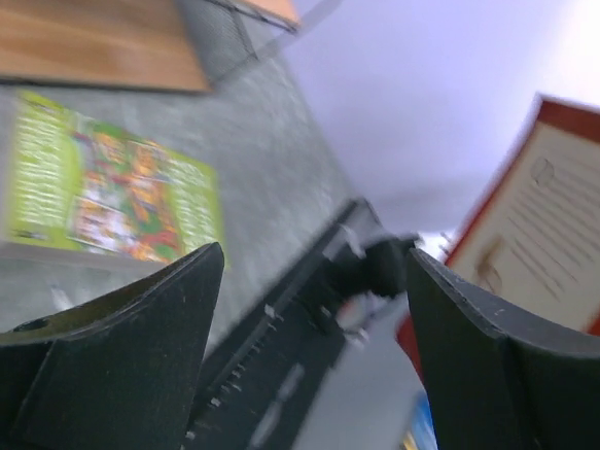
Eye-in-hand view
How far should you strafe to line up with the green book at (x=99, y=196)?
187 millimeters left

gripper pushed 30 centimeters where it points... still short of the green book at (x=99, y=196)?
no

